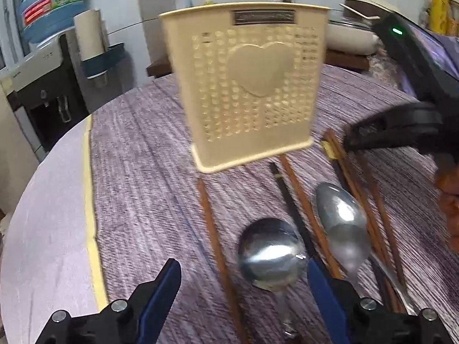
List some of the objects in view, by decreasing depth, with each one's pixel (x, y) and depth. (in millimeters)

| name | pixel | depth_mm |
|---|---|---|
| black chopstick | [326, 147] | 234 |
| wooden chopstick | [373, 185] | 197 |
| black chopstick | [292, 209] | 183 |
| beige plastic basket | [247, 74] | 161 |
| metal spoon | [343, 220] | 154 |
| wooden chopstick | [333, 267] | 143 |

